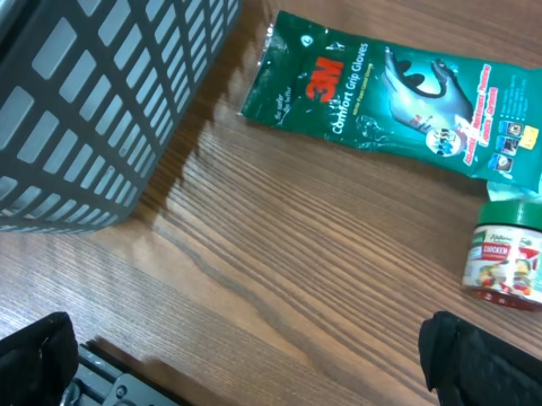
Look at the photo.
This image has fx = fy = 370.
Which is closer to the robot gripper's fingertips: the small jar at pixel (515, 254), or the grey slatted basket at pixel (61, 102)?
grey slatted basket
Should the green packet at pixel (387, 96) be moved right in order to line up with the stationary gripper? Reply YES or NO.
NO
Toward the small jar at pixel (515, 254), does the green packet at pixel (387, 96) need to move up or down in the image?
down
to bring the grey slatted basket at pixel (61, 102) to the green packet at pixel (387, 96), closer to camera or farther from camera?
farther
